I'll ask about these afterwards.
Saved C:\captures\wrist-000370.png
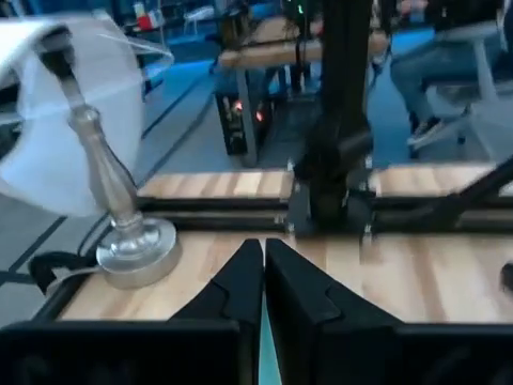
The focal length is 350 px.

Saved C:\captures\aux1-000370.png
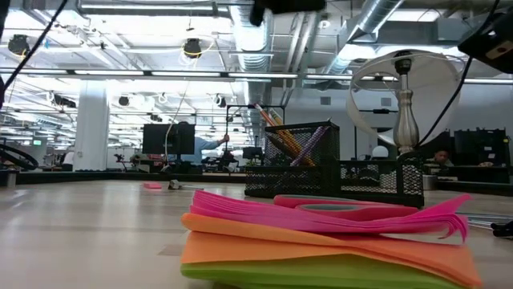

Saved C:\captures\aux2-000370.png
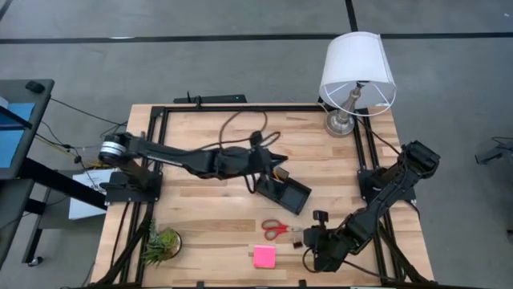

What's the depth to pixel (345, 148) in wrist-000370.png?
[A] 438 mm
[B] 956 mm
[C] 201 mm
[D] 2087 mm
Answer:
A
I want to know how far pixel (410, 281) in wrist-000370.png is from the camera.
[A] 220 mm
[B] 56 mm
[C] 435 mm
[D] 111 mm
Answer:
C
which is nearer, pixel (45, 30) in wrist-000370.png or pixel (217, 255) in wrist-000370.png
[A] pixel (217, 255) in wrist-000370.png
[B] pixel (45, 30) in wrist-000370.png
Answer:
B
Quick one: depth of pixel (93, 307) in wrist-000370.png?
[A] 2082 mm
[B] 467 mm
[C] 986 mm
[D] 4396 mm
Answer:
B
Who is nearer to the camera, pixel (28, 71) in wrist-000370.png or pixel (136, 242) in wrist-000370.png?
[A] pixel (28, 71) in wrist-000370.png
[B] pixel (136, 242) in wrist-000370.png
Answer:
A
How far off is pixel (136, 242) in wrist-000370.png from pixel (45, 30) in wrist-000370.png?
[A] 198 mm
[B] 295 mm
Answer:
B
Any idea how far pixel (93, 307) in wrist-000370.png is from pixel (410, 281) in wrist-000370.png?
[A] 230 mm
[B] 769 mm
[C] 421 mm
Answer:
C
